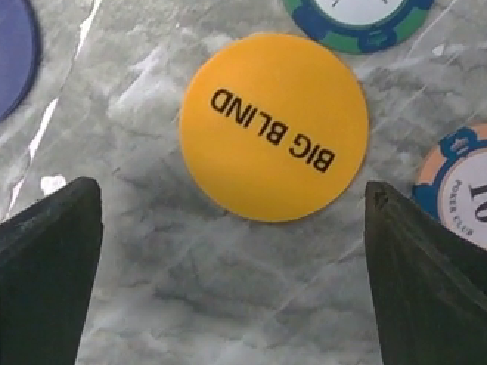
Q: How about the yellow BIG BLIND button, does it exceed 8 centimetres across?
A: Nope
